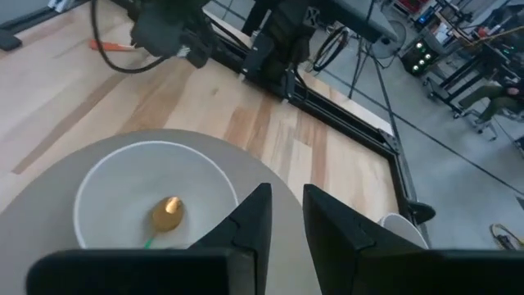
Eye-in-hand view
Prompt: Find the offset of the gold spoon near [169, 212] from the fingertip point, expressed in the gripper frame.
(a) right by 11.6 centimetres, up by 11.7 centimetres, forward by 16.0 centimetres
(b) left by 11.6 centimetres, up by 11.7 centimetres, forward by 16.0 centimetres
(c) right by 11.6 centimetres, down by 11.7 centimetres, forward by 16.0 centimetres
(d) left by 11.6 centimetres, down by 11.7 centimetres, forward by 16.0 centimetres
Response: d

